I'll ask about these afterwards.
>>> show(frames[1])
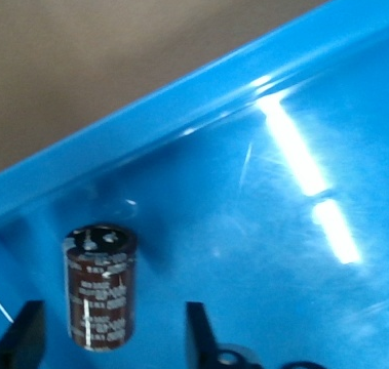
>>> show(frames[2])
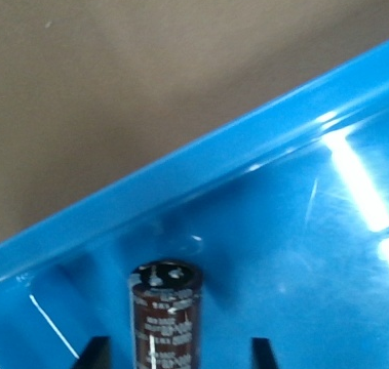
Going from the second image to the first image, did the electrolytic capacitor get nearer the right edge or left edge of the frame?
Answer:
left edge
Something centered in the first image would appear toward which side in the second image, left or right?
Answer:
right
